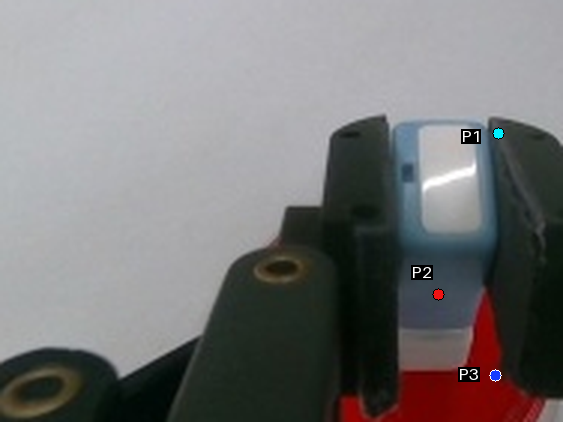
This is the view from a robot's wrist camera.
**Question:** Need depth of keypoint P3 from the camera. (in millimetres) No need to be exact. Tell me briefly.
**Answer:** Around 139mm.

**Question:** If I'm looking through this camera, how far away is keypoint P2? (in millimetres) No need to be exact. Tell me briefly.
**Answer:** 100mm or so.

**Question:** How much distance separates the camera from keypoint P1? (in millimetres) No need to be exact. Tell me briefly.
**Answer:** Roughly 98mm from the viewpoint.

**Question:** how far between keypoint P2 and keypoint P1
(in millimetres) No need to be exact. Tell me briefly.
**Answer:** Around 27mm.

